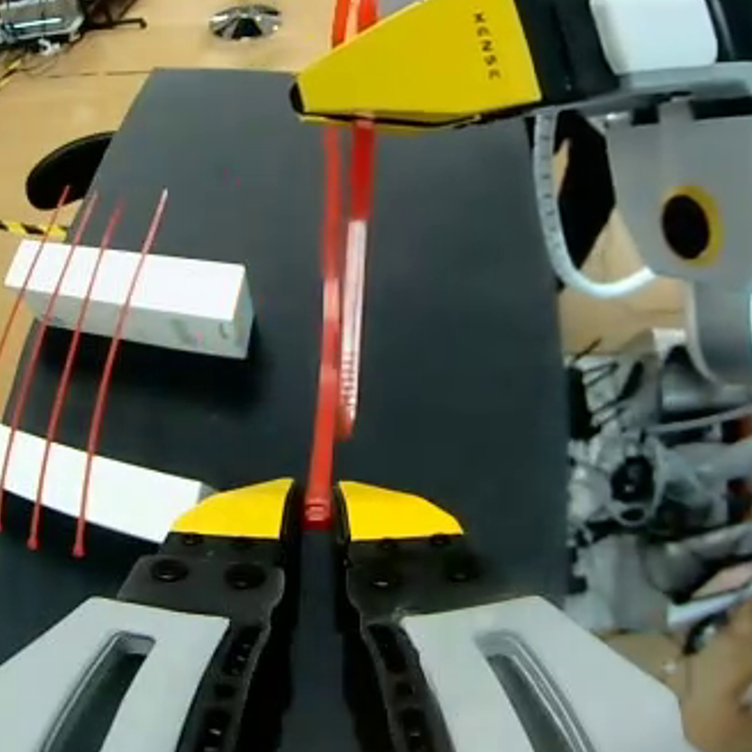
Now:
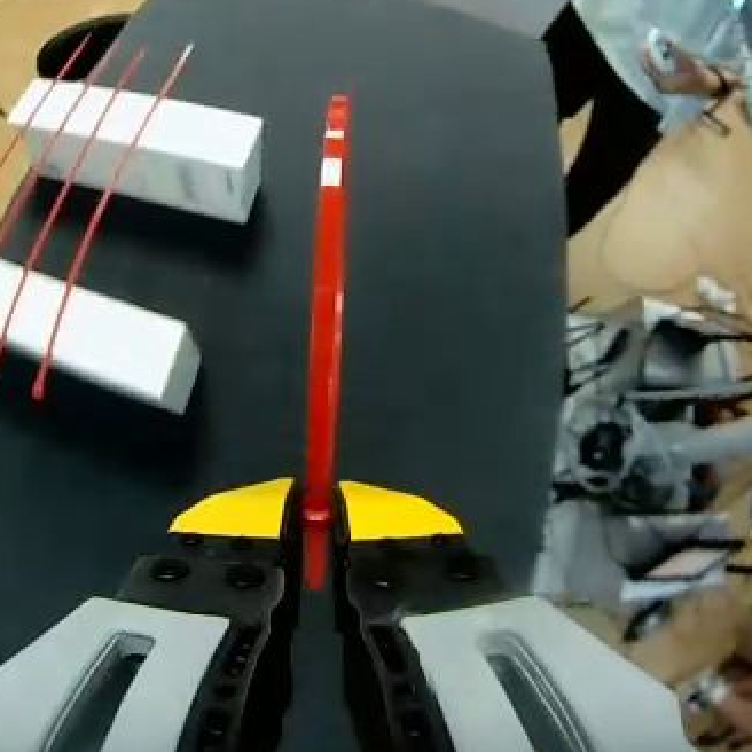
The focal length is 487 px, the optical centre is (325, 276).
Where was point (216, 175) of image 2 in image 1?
[209, 325]
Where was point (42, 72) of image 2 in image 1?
[32, 198]
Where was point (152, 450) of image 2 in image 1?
hidden
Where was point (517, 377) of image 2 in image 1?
[523, 465]
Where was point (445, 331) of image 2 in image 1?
[449, 435]
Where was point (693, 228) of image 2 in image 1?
hidden
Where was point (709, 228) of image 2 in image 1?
hidden
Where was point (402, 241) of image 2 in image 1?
[397, 354]
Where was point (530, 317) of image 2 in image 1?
[531, 405]
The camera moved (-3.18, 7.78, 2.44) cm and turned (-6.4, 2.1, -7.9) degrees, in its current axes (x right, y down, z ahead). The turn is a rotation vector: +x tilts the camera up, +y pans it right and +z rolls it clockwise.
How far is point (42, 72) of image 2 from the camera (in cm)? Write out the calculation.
In image 1: (32, 198)
Lens distortion: too large to triangulate
Estimated depth ~ 81.0 cm
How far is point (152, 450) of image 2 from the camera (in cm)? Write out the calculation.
In image 1: hidden, so can't triangulate
Estimated depth ~ 42.4 cm
